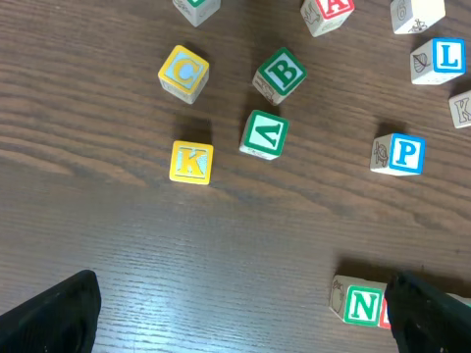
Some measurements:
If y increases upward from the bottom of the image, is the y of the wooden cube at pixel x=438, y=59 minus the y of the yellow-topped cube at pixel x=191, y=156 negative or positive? positive
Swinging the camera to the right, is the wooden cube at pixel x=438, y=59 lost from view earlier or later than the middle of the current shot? later
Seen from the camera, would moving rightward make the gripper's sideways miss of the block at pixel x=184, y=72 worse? yes
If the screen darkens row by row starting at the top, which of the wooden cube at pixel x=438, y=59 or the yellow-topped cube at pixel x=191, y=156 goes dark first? the wooden cube
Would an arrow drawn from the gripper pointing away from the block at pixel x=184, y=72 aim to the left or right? right
